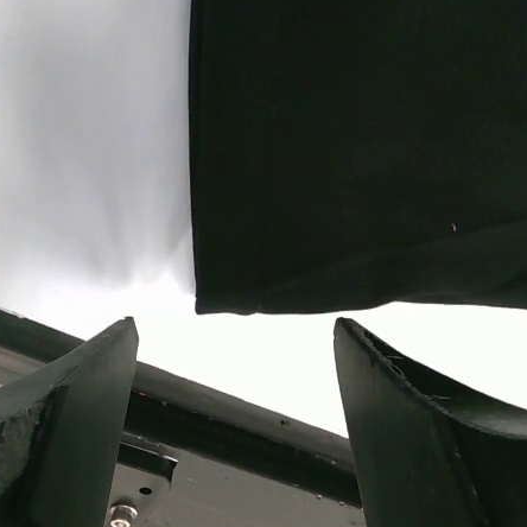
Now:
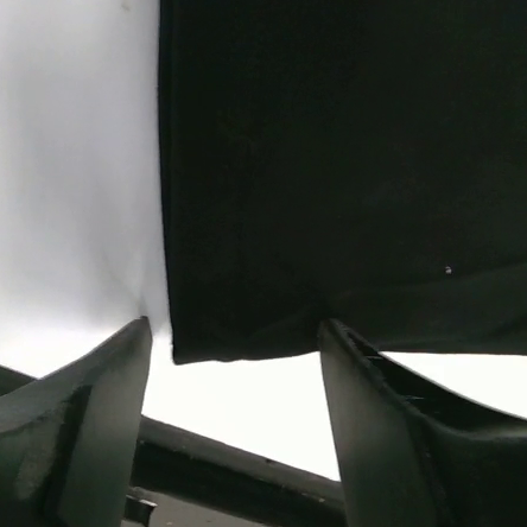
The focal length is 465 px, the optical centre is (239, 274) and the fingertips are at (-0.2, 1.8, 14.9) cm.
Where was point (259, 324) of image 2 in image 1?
[277, 277]
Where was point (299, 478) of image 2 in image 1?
[312, 440]
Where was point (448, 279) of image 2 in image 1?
[453, 237]
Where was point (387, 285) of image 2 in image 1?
[397, 243]
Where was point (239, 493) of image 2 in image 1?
[255, 452]
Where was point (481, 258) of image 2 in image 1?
[484, 216]
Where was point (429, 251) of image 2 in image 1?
[435, 210]
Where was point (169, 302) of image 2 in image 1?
[193, 252]
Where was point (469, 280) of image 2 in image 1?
[473, 237]
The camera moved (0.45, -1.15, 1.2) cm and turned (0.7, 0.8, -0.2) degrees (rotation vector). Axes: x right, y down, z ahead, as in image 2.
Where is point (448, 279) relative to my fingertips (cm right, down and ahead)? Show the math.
In image 1: (453, 237)
Lens distortion: small
With the camera's turn undone = (453, 237) rotated by (-0.7, -0.8, 0.2) degrees = (445, 244)
Parallax in y = 244 − 279 = -35 px
Pixels from centre = 244 − 274 = -30 px
Depth = (focal length × move down − pixels from centre × move ahead) / parallax = (465 × (-1.15) − (-30) × 1.2) / (-35) = (-534.75 − (-36)) / (-35) = -498.75 / (-35) = 14.2 cm
Right of the camera = (x − centre x) × depth / focal length = (448 − 239) × 14.2 / 465 = 6.4 cm
Down from the camera = (y − centre y) × depth / focal length = (279 − 274) × 14.2 / 465 = 0.2 cm
Offset = (right, down, depth) − fingertips = (6.4, 0.2, 14.2) − (-0.2, 1.8, 14.9) = (6.6, -1.6, -0.7) cm
Would closing now pinch that exact spot? no
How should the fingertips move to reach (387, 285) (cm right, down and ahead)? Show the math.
In image 1: (397, 243)
Lens distortion: small
With the camera's turn undone = (397, 243) rotated by (-0.7, -0.8, 0.2) degrees = (390, 249)
Parallax in y = 249 − 285 = -36 px
Pixels from centre = 249 − 274 = -25 px
Depth = (focal length × move down − pixels from centre × move ahead) / parallax = (465 × (-1.15) − (-25) × 1.2) / (-36) = (-534.75 − (-30)) / (-36) = -504.75 / (-36) = 14.0 cm
Right of the camera = (x − centre x) × depth / focal length = (387 − 239) × 14.0 / 465 = 4.5 cm
Down from the camera = (y − centre y) × depth / focal length = (285 − 274) × 14.0 / 465 = 0.3 cm
Offset = (right, down, depth) − fingertips = (4.5, 0.3, 14.0) − (-0.2, 1.8, 14.9) = (4.7, -1.5, -0.9) cm
Would closing now pinch that exact spot? maybe
